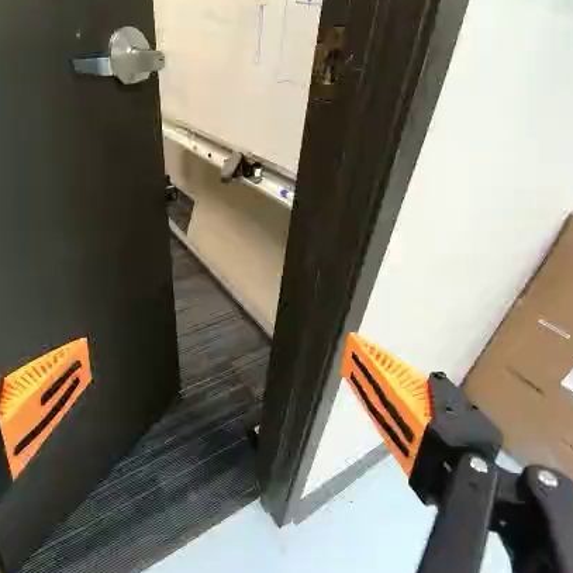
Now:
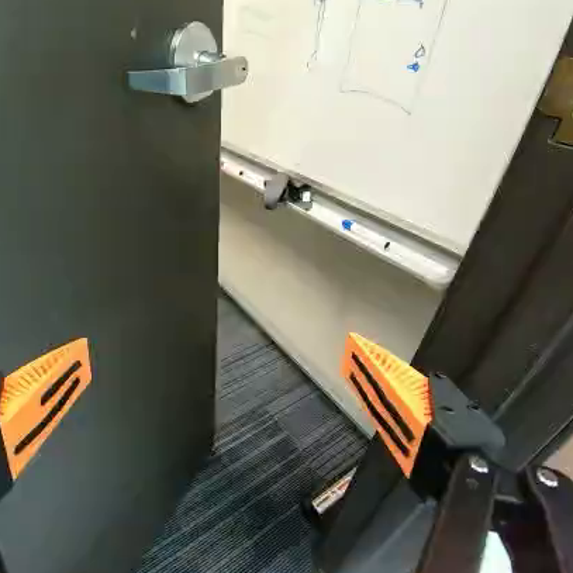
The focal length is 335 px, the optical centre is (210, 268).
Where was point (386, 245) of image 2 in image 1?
hidden
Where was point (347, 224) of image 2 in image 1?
[283, 193]
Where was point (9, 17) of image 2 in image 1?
out of view
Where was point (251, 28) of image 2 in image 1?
[213, 30]
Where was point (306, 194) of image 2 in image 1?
[257, 171]
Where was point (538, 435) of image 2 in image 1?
[337, 302]
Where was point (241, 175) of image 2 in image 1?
[209, 156]
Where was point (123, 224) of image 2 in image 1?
[76, 170]
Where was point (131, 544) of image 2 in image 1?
[98, 450]
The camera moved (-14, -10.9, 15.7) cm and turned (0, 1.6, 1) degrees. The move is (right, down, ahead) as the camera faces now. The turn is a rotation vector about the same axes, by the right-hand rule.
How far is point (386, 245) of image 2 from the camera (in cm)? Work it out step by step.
In image 1: hidden, so can't triangulate
Estimated depth: about 68.3 cm
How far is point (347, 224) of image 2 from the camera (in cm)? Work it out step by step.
In image 1: (283, 193)
Lens distortion: small
Corrected for the turn = (283, 193) rotated by (0, -1.6, -1) degrees = (272, 192)
Shift in x = 272 - 347 = -75 px
Pixels from centre = 272 - 210 = 62 px
Depth = (focal length * move right - pixels from centre * move ahead) / shift = (335 * (-14) - 62 * 15.7) / (-75) = (-4690 - 973.4) / (-75) = -5663.4 / (-75) = 75.5 cm
